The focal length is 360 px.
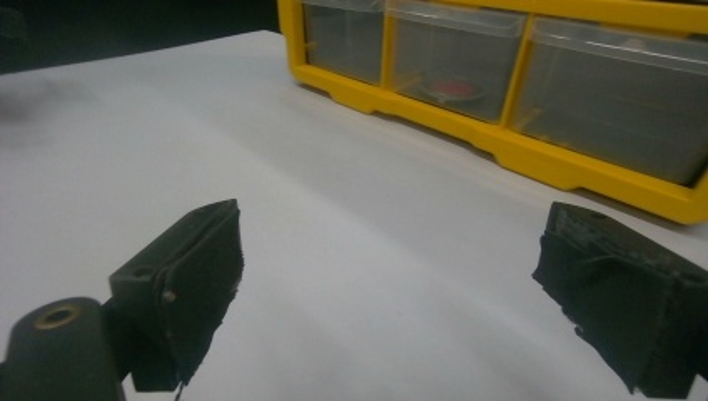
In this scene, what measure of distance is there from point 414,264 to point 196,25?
0.585m

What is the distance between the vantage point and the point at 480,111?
291mm

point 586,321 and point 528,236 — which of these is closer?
point 586,321

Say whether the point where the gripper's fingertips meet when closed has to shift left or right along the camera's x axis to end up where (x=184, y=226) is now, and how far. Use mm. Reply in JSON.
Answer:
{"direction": "left", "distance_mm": 45}

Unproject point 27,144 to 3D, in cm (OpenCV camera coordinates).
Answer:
(-28.2, -4.8, 31.2)

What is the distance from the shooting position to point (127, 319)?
0.203 feet

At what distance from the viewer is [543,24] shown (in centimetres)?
22.7

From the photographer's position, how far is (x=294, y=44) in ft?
1.305

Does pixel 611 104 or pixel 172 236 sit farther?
pixel 611 104

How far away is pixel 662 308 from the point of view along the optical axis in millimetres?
62

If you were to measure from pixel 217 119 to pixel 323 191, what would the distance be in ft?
0.540

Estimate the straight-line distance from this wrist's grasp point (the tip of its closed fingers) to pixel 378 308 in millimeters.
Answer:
80

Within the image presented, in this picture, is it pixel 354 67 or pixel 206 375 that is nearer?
pixel 206 375

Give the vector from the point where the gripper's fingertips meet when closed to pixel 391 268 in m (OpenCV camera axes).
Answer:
(0.012, 0.031, 0.087)

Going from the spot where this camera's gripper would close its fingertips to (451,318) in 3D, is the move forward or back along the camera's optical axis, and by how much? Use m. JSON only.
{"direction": "forward", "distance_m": 0.061}

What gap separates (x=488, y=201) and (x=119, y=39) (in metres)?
0.569

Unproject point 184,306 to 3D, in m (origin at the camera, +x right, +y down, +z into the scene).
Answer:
(-0.031, 0.020, 0.067)

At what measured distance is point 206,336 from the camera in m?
0.075

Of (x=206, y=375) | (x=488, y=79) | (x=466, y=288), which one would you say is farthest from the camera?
(x=488, y=79)

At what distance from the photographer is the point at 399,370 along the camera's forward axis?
15.3cm

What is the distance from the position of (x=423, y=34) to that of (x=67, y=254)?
11.46 inches

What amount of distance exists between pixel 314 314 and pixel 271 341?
2.3cm

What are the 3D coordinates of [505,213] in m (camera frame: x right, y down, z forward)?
(0.099, 0.009, 0.238)

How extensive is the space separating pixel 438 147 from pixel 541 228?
0.370 feet

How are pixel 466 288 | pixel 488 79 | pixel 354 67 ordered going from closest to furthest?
pixel 466 288
pixel 488 79
pixel 354 67

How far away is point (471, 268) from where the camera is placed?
0.653 feet

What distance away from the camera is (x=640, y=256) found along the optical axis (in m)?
0.067
